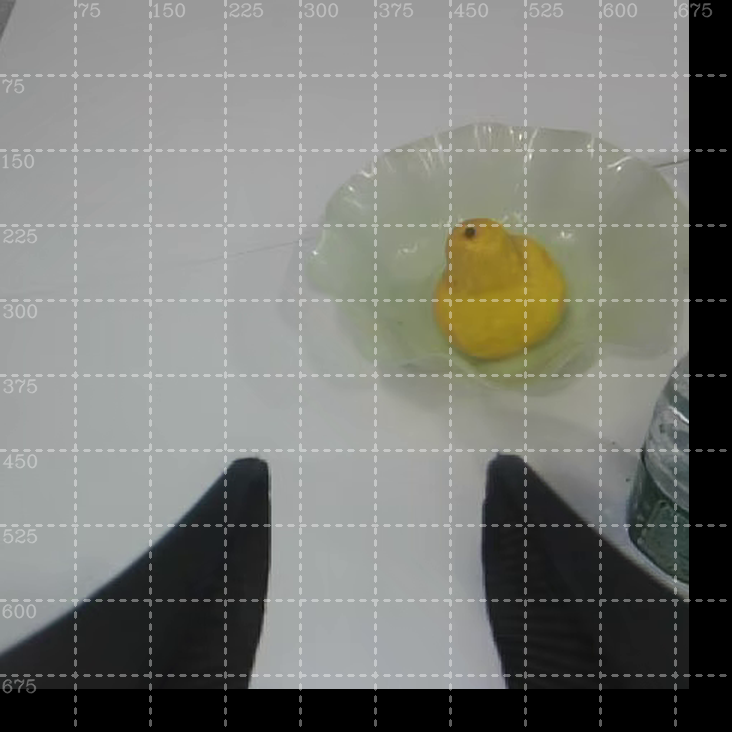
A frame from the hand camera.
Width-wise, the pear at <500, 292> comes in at 3 inches.
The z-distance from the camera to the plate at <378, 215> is 18 inches.
